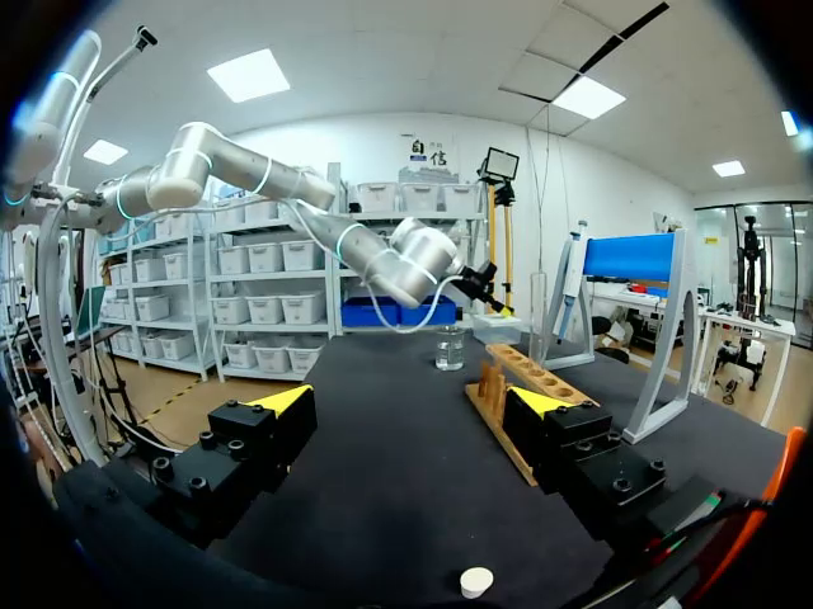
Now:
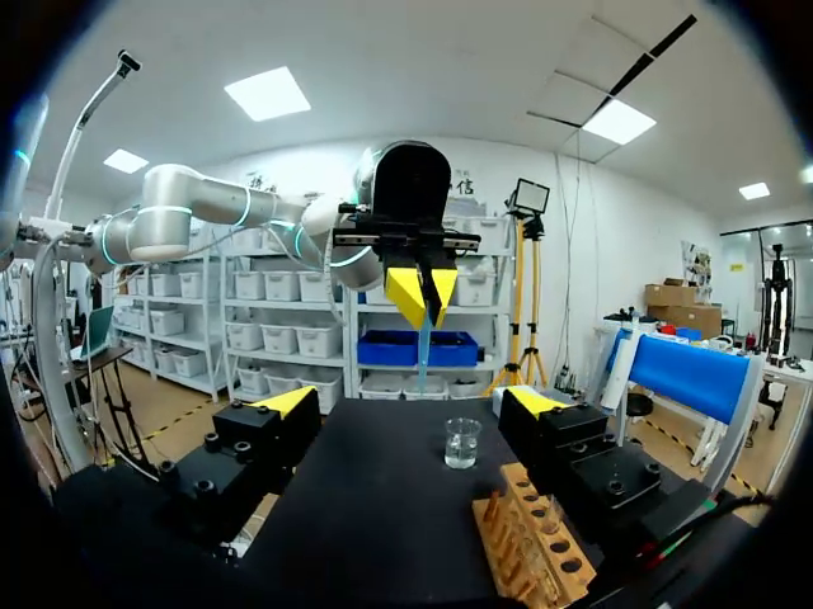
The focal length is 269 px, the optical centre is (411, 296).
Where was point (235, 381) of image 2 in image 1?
[223, 357]
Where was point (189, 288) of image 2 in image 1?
[174, 269]
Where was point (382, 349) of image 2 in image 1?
[365, 311]
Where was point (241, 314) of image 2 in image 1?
[226, 289]
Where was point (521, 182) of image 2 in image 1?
[491, 150]
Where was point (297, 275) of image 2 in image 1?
[281, 246]
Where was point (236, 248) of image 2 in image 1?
[219, 225]
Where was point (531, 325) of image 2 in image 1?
[506, 285]
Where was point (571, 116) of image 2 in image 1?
[541, 91]
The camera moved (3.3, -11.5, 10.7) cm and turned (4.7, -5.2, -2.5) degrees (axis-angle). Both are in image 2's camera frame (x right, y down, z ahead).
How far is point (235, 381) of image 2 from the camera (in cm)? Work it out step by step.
Same point in image 1: (223, 357)
Lens distortion: too large to triangulate
Depth by eye ≈ 207.6 cm
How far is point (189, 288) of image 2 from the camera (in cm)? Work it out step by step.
Same point in image 1: (174, 269)
Lens distortion: too large to triangulate
Depth by eye ≈ 185.2 cm
